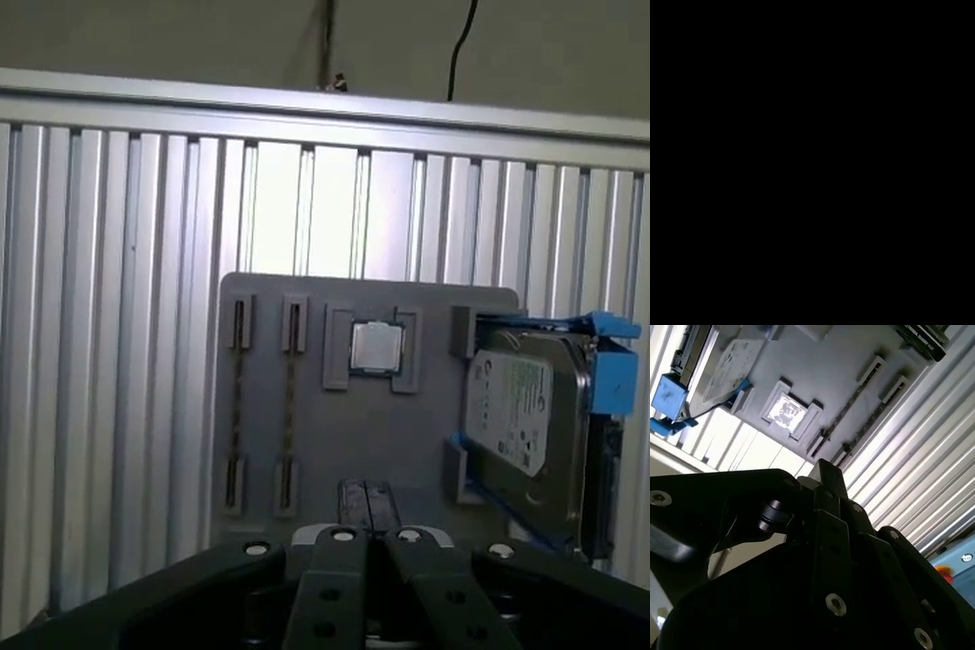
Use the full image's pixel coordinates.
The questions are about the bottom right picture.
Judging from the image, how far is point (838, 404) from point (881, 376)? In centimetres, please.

6.1 cm

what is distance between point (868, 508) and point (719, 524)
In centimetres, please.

36.0 cm

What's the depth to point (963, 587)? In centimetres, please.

45.1 cm

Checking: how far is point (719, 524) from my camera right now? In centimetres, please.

8.1 cm

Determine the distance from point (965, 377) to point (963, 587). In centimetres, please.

33.8 cm

